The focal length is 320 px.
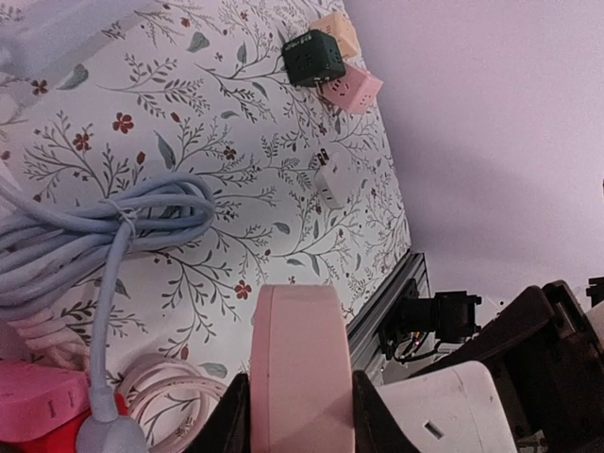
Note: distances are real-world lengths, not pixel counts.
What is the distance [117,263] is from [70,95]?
0.421 feet

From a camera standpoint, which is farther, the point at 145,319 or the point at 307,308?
the point at 145,319

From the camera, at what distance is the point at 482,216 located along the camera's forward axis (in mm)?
629

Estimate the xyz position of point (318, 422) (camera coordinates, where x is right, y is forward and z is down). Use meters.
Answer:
(0.005, 0.073, 0.052)

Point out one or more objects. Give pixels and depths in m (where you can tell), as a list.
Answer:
- round pink socket (298,349): 0.085 m
- bundled blue-grey cable (114,226)

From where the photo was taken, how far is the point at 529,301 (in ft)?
0.396

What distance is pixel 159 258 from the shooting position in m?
0.215

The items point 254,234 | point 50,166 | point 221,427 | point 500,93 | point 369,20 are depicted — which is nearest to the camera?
point 221,427

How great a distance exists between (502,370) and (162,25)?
36.1cm

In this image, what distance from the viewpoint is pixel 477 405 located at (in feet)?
0.289

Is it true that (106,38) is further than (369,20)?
No

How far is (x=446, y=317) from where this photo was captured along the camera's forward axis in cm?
47.3

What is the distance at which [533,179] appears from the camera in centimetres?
54.6

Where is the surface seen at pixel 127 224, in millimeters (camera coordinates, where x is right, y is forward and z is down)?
(-93, 158, 1)

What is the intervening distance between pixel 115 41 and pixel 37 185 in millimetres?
127

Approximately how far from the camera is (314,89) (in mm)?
425

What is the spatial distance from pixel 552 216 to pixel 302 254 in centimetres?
57.5

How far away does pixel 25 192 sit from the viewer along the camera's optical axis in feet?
0.466
